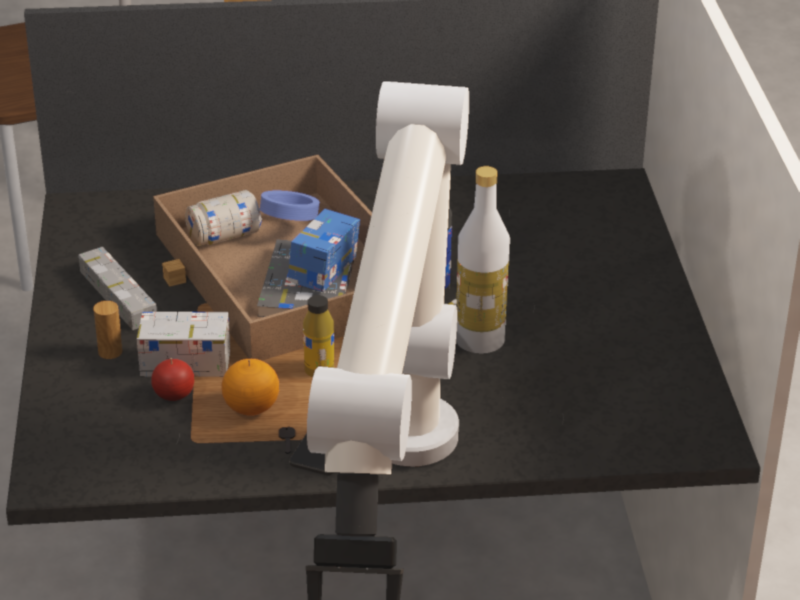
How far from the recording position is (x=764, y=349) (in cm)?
253.5

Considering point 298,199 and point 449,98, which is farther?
point 298,199

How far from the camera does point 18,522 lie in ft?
8.250

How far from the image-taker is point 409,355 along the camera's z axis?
248.4cm

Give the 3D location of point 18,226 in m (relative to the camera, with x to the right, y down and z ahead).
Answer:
(-0.846, -0.163, 4.054)

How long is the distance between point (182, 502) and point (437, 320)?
433 millimetres

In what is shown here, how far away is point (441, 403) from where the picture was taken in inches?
103.98

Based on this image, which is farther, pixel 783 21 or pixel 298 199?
pixel 783 21

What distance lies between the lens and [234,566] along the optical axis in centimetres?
342.7

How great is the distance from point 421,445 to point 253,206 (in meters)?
0.637

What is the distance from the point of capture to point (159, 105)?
10.460ft

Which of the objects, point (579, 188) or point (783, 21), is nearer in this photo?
point (579, 188)

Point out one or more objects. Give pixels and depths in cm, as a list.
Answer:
- bottle [318, 335]: 269.9 cm

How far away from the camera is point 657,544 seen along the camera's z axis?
129.55 inches

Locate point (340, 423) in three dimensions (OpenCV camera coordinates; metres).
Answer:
(-0.069, 0.144, 2.132)

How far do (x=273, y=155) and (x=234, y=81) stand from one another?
0.539ft

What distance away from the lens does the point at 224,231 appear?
300.1cm

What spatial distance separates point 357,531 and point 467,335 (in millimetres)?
697
